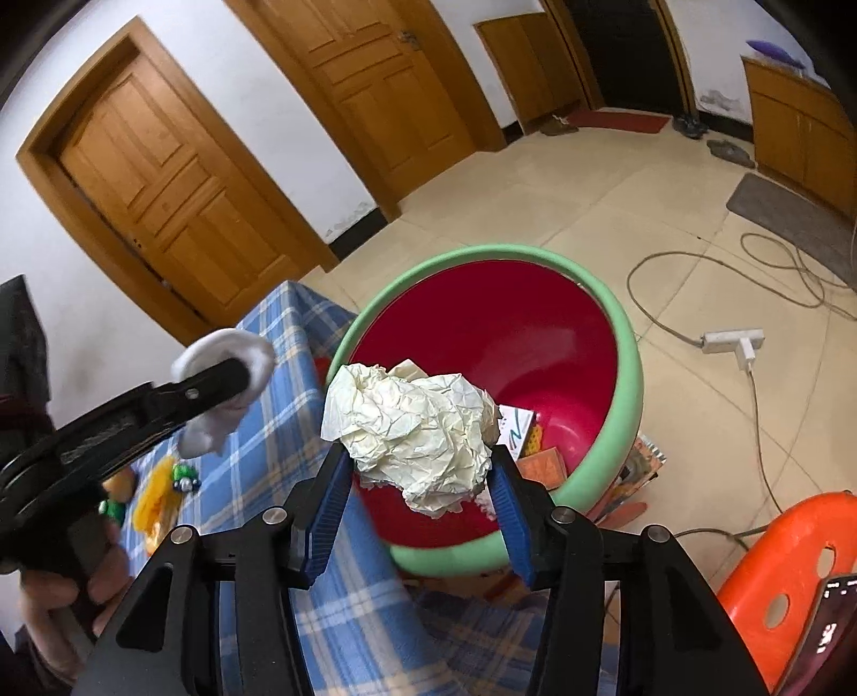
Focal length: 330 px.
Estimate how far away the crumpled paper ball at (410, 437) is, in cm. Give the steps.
Physical size ≈ 5.9 cm
Endpoints: (323, 414), (491, 458)
Apparent size = √((491 - 323)² + (458 - 414)²) = 174 px
Distance = focal length · physical size / apparent size = 330 · 5.9 / 174 = 11.2 cm
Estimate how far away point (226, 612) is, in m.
0.149
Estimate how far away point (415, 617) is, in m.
0.121
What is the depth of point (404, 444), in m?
0.104
